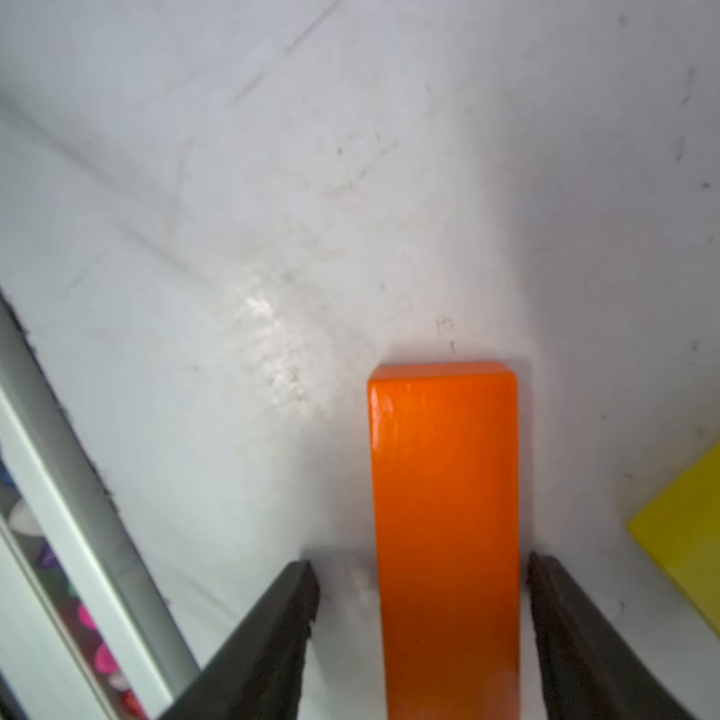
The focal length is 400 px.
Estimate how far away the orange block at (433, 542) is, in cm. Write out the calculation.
True size ≈ 2.8 cm
Edges: (376, 544), (518, 540)
Size in the image = √((518 − 376)² + (544 − 540)²) = 142 px
Distance from the camera = focal length × true size / size in the image = 400 × 2.8 / 142 = 7.9 cm
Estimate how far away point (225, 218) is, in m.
0.087
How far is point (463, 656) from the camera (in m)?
0.083
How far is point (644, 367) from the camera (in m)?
0.091
